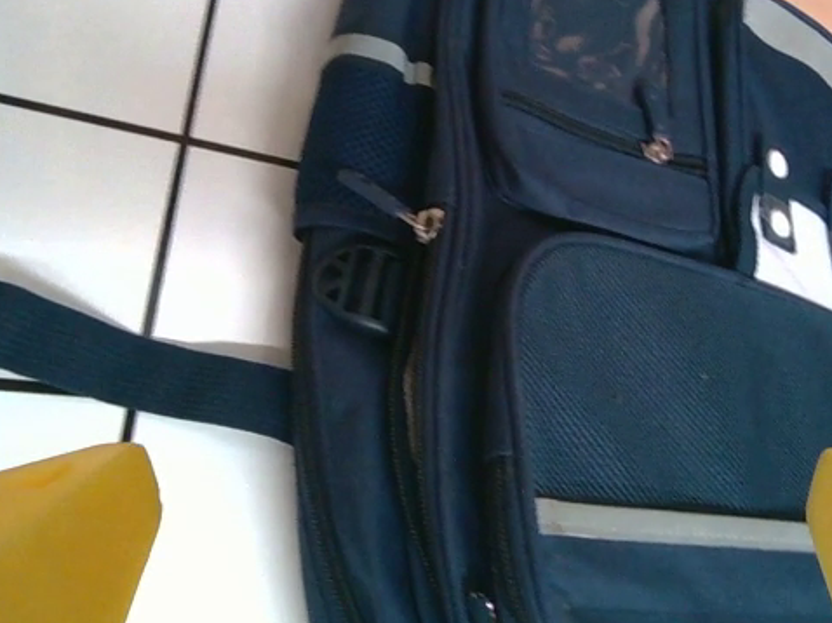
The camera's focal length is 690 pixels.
Sweeping a vertical line from the image's left edge toward its right, would it reach the zip located at (x=655, y=150) before the black buckle located at (x=361, y=281)? -> No
A crop window starts centred on the image; to move it farther from the zip located at (x=655, y=150), should it slide right or left? -> Left
